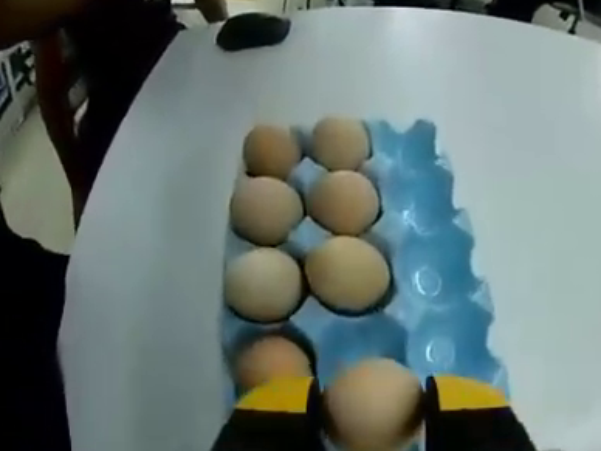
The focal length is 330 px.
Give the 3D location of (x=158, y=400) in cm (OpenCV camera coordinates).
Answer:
(-10.5, 11.7, 18.7)

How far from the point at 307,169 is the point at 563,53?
17.51 inches

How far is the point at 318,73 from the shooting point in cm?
32.3

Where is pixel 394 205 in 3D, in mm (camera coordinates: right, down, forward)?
(57, -12, 193)

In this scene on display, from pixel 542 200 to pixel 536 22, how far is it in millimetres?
2095

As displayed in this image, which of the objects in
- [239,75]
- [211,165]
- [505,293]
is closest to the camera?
[505,293]

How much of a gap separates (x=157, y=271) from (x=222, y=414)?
0.115m

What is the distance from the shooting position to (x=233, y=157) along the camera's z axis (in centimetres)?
27.8

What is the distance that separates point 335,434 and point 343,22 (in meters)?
0.454

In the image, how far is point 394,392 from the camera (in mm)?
92

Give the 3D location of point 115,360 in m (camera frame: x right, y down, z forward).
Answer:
(-0.147, 0.099, 0.205)

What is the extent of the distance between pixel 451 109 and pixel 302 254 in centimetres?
21.1

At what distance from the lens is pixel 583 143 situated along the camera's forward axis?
23.2cm

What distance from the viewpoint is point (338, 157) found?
8.16 inches

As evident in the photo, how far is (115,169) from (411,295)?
1.013 ft

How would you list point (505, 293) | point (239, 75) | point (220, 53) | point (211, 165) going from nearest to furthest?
point (505, 293) < point (211, 165) < point (239, 75) < point (220, 53)

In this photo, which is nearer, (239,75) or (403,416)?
(403,416)

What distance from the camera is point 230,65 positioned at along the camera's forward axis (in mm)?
360

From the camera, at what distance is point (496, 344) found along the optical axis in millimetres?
168

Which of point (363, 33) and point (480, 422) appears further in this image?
point (363, 33)

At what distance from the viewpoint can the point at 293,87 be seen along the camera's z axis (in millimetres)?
316

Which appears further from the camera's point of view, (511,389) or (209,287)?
(209,287)

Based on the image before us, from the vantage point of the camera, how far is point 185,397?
0.186 m
